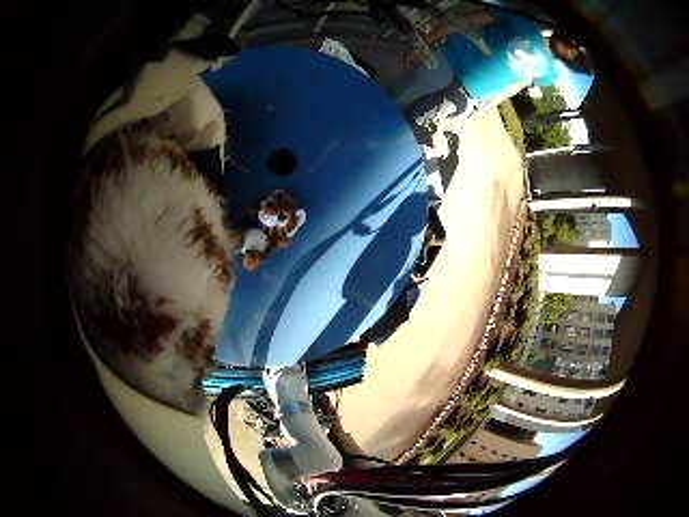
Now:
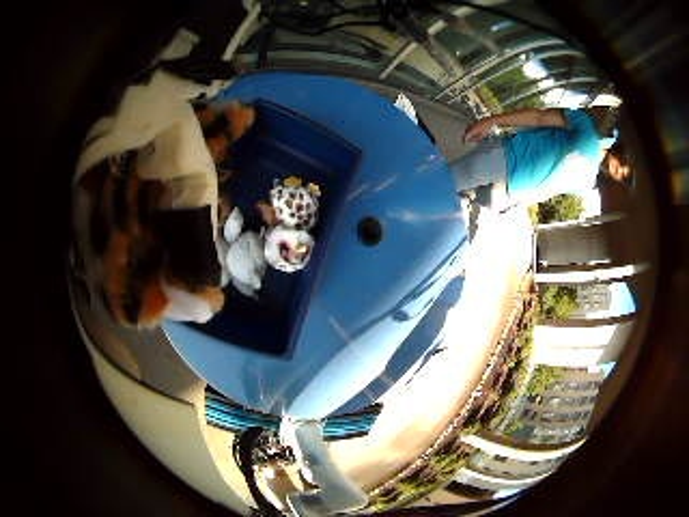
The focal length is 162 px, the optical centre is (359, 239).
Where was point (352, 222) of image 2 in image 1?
[262, 156]
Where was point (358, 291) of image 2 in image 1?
hidden
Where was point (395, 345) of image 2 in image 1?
[347, 272]
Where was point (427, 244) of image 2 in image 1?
[363, 162]
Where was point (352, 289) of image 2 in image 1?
hidden
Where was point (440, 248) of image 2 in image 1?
[383, 165]
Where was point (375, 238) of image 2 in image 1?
[291, 164]
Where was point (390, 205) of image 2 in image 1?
[305, 131]
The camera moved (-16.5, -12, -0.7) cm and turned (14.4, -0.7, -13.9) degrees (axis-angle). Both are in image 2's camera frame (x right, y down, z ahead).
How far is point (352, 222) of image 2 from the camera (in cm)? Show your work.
In image 1: (262, 156)
Lens distortion: too large to triangulate
Depth: about 38.2 cm
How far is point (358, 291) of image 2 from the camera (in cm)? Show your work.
In image 1: hidden, so can't triangulate
Depth: about 37.4 cm
